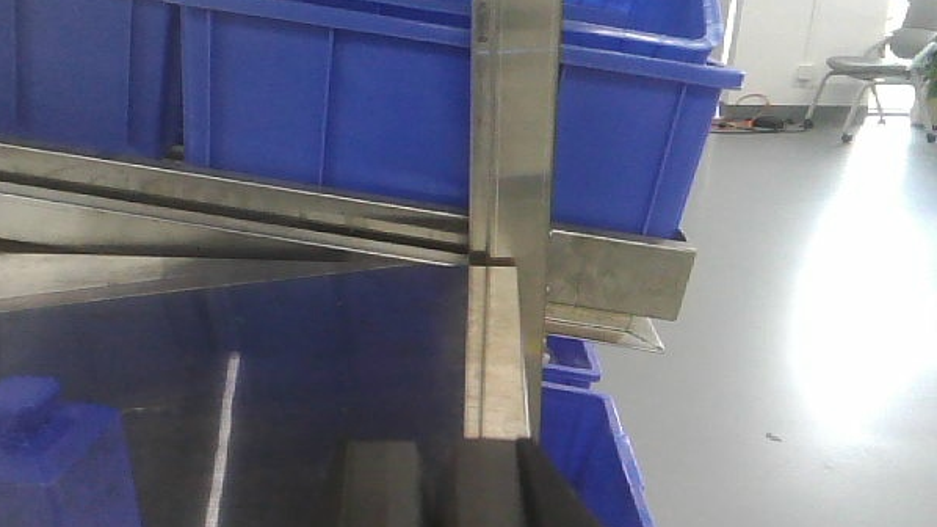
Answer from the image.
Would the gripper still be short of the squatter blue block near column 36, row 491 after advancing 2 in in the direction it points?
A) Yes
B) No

A) Yes

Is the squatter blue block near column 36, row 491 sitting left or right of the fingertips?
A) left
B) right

A) left

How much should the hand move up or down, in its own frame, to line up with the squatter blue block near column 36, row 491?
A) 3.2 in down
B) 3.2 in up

A) 3.2 in down

